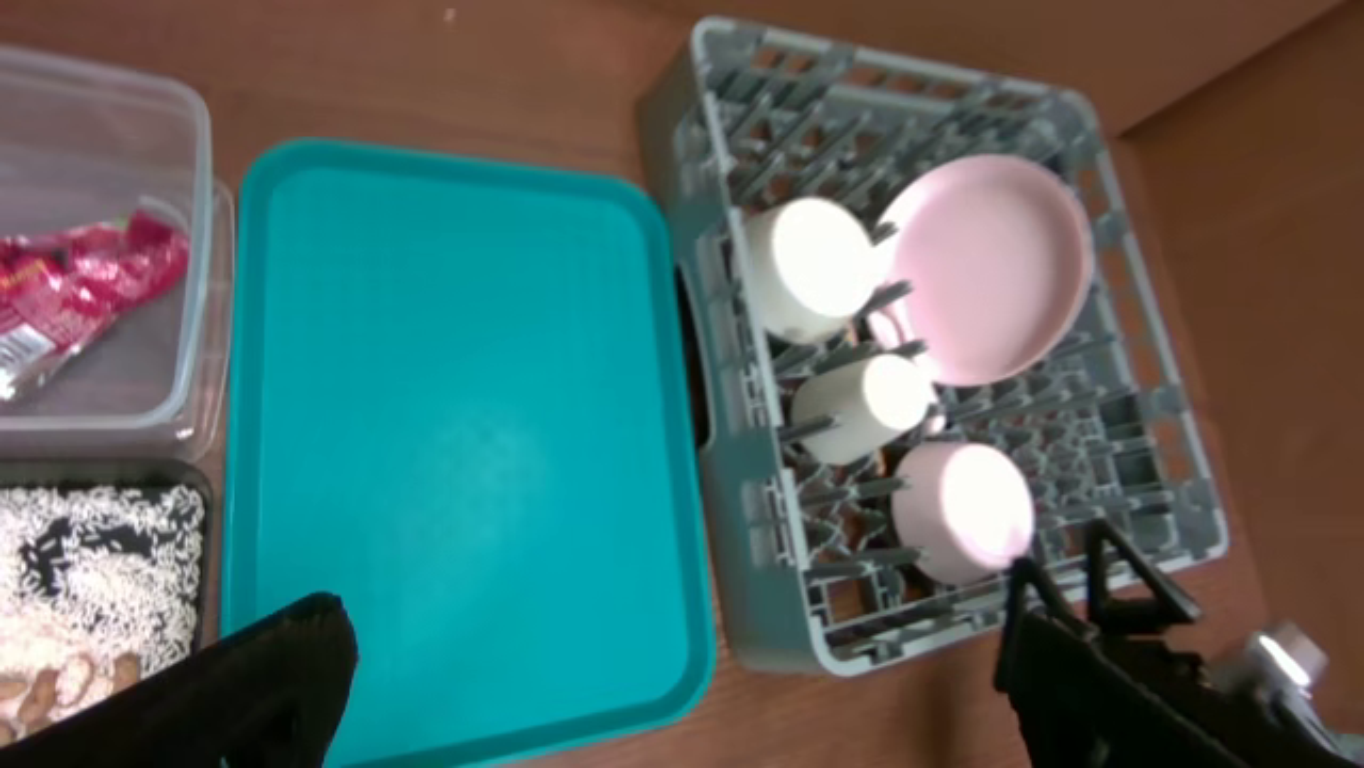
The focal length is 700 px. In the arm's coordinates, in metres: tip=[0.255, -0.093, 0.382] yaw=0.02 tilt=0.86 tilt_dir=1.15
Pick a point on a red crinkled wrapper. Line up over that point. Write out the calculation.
Red crinkled wrapper: pixel (88, 272)
Going straight down, the gripper lands at: (402, 603)
Offset right in the picture: about -0.190 m
Offset up in the picture: about 0.174 m
Picture right, in the arm's axes = (cos(yaw), sin(yaw)) = (cos(0.02), sin(0.02)) = (1.000, 0.020)
Picture up, in the arm's axes = (-sin(yaw), cos(yaw)) = (-0.020, 1.000)
Move = offset right * picture right + offset up * picture up = -0.190 * (1.000, 0.020) + 0.174 * (-0.020, 1.000) = (-0.193, 0.170) m
Target = tip + move = (0.255, -0.093) + (-0.193, 0.170) = (0.062, 0.077) m
Length of the move = sqrt((-0.193)^2 + 0.170^2) = 0.257 m
Already lined up (within 0.02 m)? 0.257 >= 0.02, so no
